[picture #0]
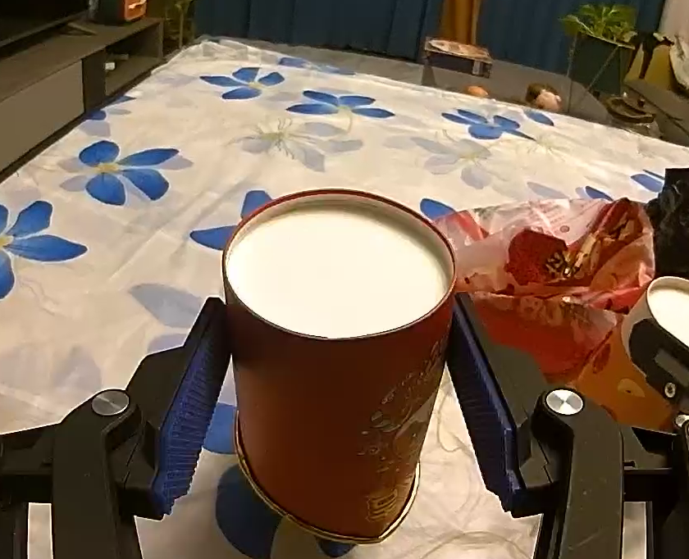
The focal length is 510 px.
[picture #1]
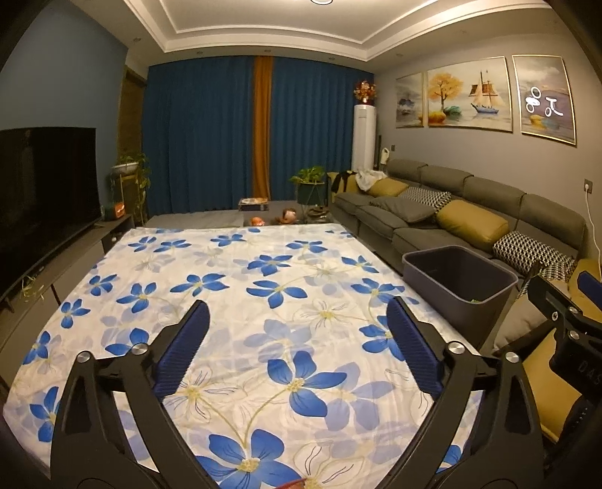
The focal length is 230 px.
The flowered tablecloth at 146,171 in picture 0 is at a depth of 34.9 centimeters.
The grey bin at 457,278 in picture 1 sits 50.0 centimeters from the camera.
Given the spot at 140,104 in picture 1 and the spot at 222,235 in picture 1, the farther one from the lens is the spot at 140,104 in picture 1.
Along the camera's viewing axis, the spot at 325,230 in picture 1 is 74.9 centimeters out.
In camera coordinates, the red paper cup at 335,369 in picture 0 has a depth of 9.4 centimeters.
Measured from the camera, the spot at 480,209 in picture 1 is 138.3 centimeters away.
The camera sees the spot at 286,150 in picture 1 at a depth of 322.4 centimeters.
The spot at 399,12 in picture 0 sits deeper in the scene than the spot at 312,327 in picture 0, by 277.0 centimeters.
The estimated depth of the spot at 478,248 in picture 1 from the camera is 127.6 centimeters.
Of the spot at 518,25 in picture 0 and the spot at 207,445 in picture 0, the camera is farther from the spot at 518,25 in picture 0.
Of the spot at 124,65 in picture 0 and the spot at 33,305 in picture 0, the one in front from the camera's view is the spot at 33,305 in picture 0.
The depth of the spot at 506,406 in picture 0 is 8.0 centimeters.
